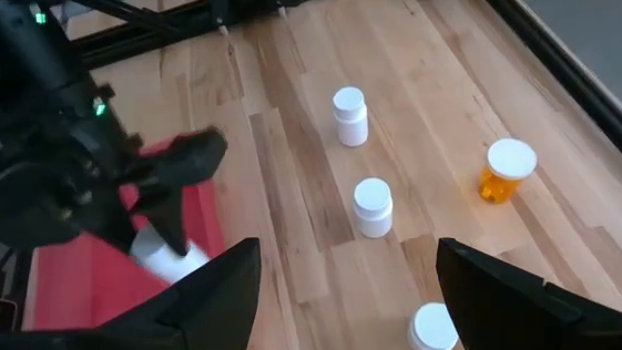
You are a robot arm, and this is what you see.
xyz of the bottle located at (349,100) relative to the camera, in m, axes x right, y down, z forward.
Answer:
(0.034, -0.103, 0.415)
